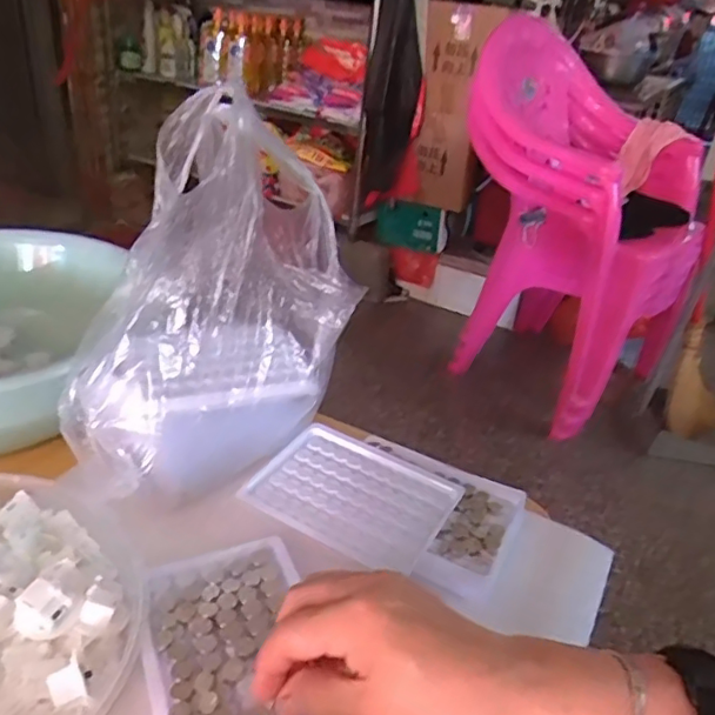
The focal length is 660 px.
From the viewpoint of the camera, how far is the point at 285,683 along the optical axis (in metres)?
0.319

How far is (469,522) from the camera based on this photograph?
1.472ft

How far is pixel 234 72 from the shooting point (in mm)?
2505

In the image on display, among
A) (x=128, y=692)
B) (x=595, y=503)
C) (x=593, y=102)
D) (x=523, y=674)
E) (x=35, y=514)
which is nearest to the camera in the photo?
(x=523, y=674)

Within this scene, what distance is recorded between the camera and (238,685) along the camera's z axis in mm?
347

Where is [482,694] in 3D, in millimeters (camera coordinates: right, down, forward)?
(54, 146, 286)

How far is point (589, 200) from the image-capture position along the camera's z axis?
5.461ft

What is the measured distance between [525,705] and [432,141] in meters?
2.380

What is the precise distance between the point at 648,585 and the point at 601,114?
148.4 cm

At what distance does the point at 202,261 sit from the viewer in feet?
1.293

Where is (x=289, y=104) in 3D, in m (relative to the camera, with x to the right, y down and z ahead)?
(-0.251, -0.942, 2.447)

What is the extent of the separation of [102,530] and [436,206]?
2252 mm

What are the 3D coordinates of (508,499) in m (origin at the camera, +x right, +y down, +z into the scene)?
(0.110, 0.103, 0.479)

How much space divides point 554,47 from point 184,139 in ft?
5.960

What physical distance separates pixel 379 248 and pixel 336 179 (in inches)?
12.04

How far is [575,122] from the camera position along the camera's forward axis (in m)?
2.257

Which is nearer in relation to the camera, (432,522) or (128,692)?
(128,692)

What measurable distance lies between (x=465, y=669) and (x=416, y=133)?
230.3 centimetres

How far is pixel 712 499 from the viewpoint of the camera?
5.599 feet

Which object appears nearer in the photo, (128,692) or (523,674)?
(523,674)

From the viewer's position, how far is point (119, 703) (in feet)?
1.107

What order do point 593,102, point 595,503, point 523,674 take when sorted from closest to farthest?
point 523,674, point 595,503, point 593,102

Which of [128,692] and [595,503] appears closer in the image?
[128,692]
